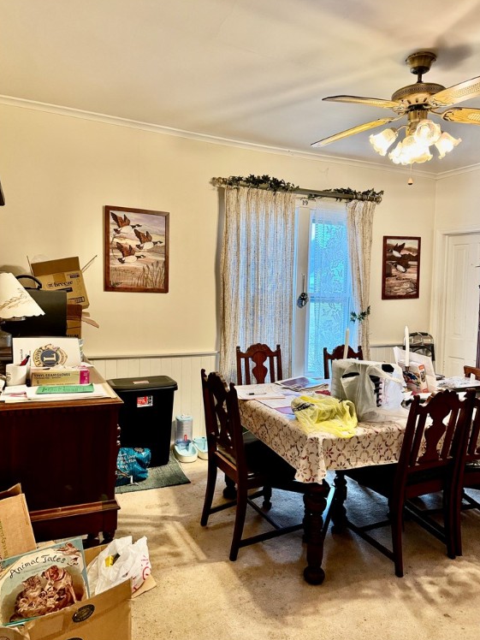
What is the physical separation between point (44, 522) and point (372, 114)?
3318 millimetres

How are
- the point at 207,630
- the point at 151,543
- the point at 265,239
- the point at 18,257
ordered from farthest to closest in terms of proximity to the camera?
the point at 265,239 → the point at 18,257 → the point at 151,543 → the point at 207,630

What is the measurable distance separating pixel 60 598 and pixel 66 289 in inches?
92.0

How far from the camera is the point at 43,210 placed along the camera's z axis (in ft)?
11.3

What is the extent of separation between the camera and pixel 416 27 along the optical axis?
2.24m

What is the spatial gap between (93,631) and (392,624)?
126 cm

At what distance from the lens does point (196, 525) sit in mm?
2672

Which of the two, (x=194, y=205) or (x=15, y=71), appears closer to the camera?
(x=15, y=71)

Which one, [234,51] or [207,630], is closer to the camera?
[207,630]

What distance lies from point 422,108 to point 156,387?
8.31ft

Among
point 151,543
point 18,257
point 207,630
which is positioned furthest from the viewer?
point 18,257

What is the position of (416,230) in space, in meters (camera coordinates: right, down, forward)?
(1.95, -0.99, 5.00)

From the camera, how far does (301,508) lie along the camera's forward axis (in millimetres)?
2907

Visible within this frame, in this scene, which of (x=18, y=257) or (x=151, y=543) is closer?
(x=151, y=543)

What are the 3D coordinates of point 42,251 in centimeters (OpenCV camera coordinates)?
(-151, -52, 346)

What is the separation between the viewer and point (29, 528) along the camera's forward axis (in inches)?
63.5

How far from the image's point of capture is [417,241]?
16.4 feet

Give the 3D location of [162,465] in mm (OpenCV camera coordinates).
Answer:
(-615, 1152, 3574)

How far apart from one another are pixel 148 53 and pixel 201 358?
2.39 m

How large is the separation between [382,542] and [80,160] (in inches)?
133

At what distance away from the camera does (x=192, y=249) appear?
13.1 feet

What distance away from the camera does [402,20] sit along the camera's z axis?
7.14 feet

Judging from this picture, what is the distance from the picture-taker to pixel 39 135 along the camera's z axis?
338 centimetres
